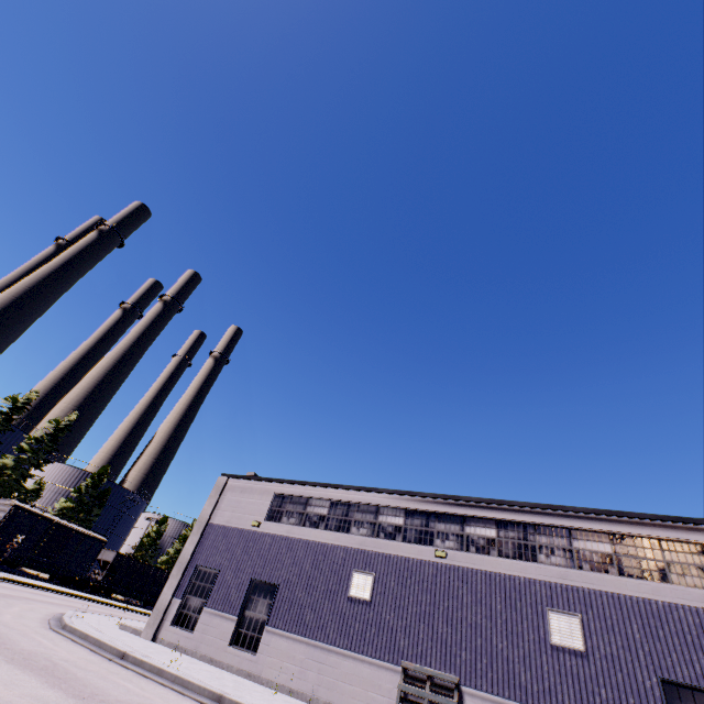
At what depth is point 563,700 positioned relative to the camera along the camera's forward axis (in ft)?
34.9

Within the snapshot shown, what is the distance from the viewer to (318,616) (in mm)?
14422

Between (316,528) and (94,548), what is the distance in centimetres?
3641

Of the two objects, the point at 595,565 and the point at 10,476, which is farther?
the point at 10,476

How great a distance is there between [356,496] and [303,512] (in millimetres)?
2995

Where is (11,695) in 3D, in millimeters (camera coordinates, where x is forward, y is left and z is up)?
(6191, 5988, -6046)

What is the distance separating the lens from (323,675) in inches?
514

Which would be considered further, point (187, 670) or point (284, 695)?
point (284, 695)

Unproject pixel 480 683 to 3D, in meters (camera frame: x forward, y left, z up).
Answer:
(11.50, -4.19, -10.84)

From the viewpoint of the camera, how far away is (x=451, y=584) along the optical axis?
13586mm

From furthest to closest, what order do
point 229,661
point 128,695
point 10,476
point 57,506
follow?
1. point 57,506
2. point 10,476
3. point 229,661
4. point 128,695

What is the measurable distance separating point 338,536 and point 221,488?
315 inches

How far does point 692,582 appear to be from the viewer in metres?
11.5

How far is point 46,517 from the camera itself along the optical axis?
114 ft

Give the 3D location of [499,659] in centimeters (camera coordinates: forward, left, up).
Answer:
(1173, -493, -1024)

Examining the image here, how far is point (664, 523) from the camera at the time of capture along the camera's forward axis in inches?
497

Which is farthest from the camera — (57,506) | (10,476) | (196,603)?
(57,506)

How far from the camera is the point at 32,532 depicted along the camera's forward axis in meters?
33.6

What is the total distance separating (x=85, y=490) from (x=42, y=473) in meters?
10.7

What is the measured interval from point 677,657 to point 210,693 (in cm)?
1368

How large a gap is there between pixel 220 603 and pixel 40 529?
30.7 meters

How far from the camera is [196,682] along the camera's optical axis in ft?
33.8

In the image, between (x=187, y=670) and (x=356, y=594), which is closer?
(x=187, y=670)
